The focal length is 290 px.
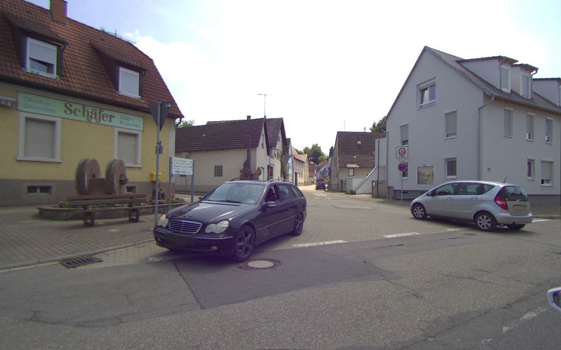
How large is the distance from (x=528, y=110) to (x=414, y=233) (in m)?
18.7

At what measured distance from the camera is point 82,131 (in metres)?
13.0

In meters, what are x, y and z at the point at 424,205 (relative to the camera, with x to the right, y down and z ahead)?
(5.63, 1.07, 11.39)

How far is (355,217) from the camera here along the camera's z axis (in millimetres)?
10877

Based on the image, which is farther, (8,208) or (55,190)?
(55,190)

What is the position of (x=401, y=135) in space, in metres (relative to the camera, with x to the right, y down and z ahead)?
(9.91, -3.34, 23.91)

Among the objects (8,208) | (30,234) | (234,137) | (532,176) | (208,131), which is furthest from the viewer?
(208,131)

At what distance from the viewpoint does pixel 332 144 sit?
163 ft

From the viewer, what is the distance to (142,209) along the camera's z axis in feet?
32.4

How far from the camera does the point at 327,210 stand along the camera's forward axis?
13193 mm

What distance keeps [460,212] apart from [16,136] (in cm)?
1684

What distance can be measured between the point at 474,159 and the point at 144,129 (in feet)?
63.5

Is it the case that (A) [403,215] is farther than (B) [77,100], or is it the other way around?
(B) [77,100]

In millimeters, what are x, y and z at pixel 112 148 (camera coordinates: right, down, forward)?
(-8272, -1358, 13969)

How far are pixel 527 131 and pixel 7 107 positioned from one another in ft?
95.7

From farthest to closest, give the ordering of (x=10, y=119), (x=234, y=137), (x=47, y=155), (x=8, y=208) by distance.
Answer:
(x=234, y=137) → (x=47, y=155) → (x=10, y=119) → (x=8, y=208)

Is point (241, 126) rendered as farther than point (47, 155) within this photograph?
Yes

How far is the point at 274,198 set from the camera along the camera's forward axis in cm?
700

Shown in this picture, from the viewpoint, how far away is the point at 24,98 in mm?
11402

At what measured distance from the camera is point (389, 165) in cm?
2516

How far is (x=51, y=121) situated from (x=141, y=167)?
417 centimetres

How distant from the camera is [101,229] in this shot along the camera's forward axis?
7033 millimetres

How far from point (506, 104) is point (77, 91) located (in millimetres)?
24233
